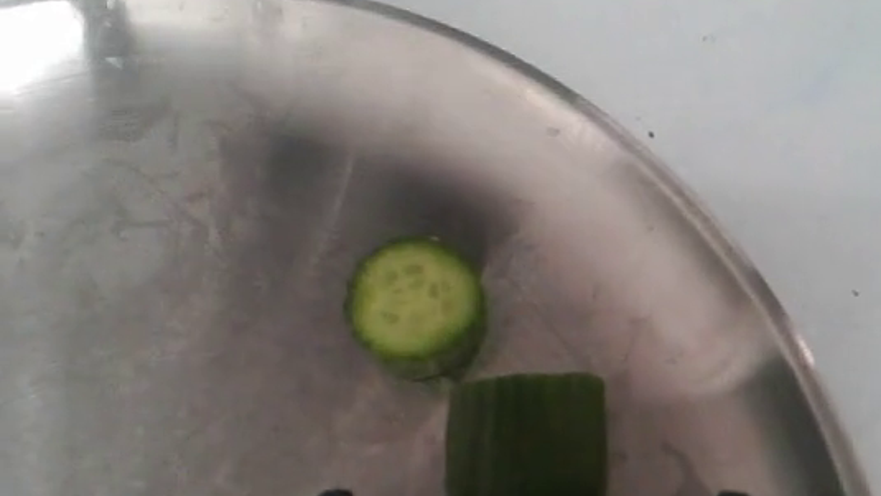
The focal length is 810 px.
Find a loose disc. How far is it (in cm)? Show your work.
Pixel: (415, 304)
Opposite edges: (368, 256), (471, 359)
Span in pixels = √((471 − 368)² + (359 − 256)²) = 146 px
Real span ≈ 2.5 cm
Distance = focal length × real span / span in pixels = 810 × 2.5 / 146 = 13.9 cm
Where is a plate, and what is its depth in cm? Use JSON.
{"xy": [167, 406], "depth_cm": 14.5}
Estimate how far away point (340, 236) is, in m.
0.155
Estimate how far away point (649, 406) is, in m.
0.137
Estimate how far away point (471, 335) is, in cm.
13.7
